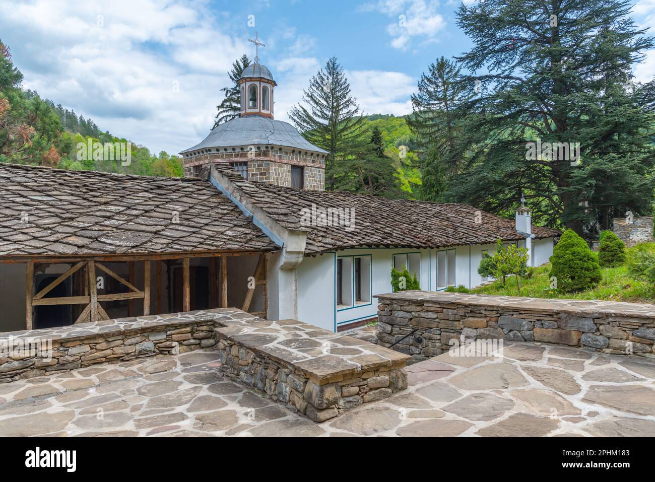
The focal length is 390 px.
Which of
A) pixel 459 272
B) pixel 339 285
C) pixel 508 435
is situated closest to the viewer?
pixel 508 435

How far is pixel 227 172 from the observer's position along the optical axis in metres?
11.5

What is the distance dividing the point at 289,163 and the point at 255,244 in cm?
1291

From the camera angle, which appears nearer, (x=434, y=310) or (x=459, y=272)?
(x=434, y=310)

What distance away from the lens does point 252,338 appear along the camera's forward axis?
467 cm

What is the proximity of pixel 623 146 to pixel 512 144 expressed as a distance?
563 cm

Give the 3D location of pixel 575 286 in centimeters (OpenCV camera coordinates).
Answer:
(655, 120, 1040)

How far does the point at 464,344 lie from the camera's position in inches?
251

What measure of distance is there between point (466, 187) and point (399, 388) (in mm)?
22305

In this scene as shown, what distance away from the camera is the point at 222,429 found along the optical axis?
11.1ft

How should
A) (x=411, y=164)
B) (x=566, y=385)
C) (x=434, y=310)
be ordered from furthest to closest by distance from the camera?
(x=411, y=164)
(x=434, y=310)
(x=566, y=385)

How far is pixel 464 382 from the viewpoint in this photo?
14.3 ft

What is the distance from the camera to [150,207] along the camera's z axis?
30.5 ft

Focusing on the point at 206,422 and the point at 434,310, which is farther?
the point at 434,310

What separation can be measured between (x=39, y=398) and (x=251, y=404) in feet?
8.19

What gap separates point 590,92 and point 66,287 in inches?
1035

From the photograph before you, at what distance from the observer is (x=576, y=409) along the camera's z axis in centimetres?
353

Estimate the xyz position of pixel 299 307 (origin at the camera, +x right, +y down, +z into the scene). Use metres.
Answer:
(-0.69, 1.64, 9.71)

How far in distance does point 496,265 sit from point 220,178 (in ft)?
30.8

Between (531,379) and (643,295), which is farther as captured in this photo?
(643,295)

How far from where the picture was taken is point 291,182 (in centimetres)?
2127

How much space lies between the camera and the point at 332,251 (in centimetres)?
1024

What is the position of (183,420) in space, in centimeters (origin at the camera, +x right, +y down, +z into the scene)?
(-133, 167, 365)
